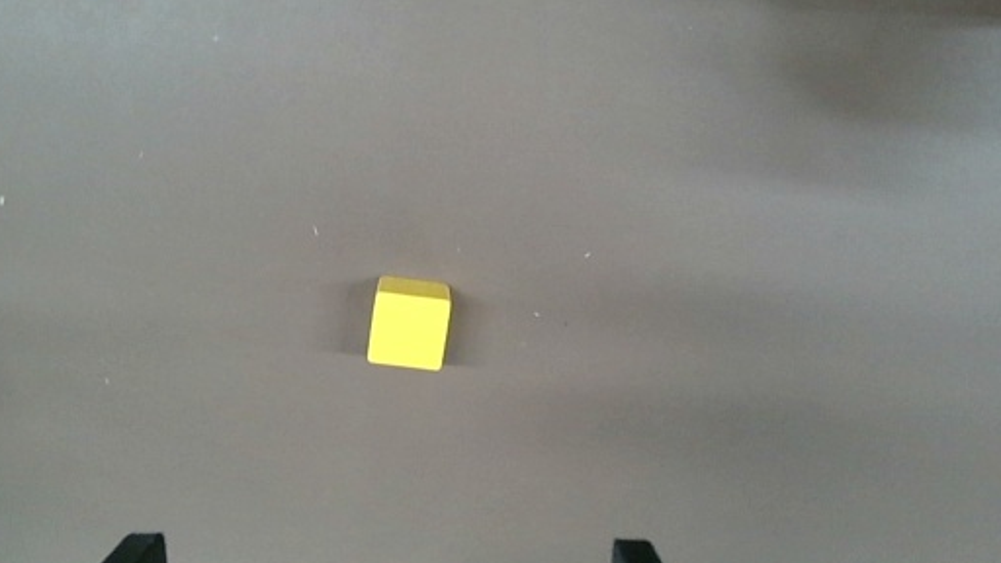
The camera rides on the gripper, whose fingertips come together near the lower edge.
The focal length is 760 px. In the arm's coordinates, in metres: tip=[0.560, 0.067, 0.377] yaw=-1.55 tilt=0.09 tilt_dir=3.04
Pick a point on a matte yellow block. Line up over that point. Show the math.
Matte yellow block: pixel (413, 307)
Going straight down, the gripper lands at: (431, 257)
Offset right in the image ≈ -0.011 m
Offset up in the image ≈ -0.025 m
Image right, in the arm's axes = (cos(yaw), sin(yaw)) = (cos(-1.55), sin(-1.55)) = (0.021, -1.000)
Image up, in the arm's axes = (-sin(yaw), cos(yaw)) = (1.000, 0.021)
Move = offset right × image right + offset up × image up = -0.011 × (0.021, -1.000) + (-0.025) × (1.000, 0.021) = (-0.025, 0.010) m
New position = tip + move = (0.560, 0.067) + (-0.025, 0.010) = (0.535, 0.077) m
Distance to move = √((-0.025)² + 0.010²) = 0.027 m
Lined up to begin with (within 0.02 m)? 0.027 ≥ 0.02, so no
